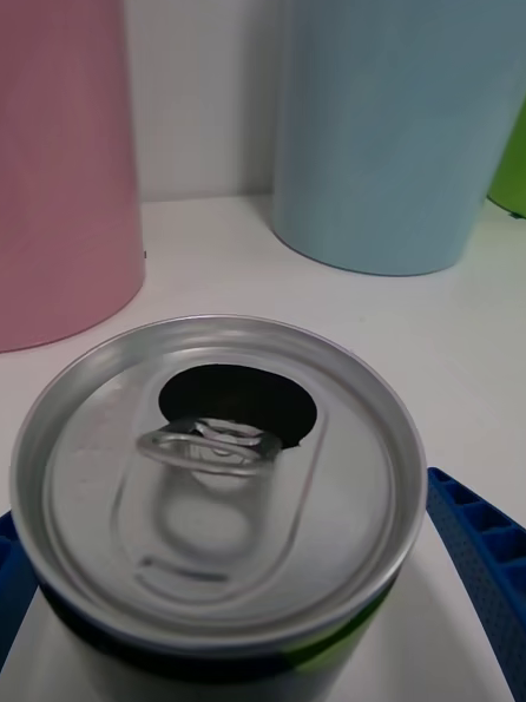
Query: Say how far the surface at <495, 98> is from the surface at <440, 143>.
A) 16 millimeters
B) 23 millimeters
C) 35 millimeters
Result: C) 35 millimeters
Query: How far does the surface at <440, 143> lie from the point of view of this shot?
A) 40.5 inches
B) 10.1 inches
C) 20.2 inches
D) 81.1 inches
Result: B) 10.1 inches
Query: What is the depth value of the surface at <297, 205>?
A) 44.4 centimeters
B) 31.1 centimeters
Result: B) 31.1 centimeters
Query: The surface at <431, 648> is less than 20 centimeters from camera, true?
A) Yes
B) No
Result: A) Yes
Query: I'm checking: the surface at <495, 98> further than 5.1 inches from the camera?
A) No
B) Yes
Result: B) Yes
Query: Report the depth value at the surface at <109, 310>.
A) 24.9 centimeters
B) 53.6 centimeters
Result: A) 24.9 centimeters
